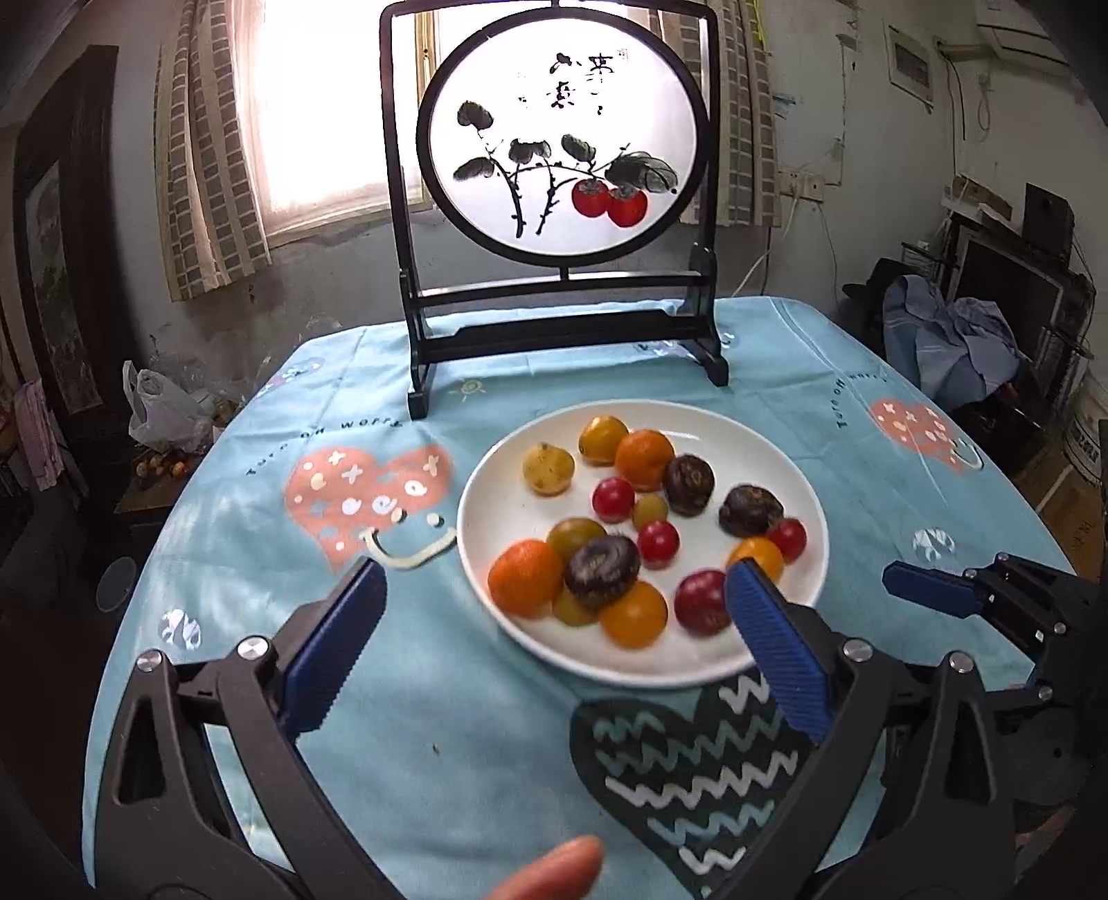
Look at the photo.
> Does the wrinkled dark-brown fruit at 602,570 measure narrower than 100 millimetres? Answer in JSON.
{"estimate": true}
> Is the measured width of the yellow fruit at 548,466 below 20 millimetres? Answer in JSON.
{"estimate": false}
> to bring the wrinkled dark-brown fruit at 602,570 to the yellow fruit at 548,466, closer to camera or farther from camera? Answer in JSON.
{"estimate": "farther"}
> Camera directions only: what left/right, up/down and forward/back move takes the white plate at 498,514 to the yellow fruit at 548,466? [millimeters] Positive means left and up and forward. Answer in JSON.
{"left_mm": -36, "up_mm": 34, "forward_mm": 10}
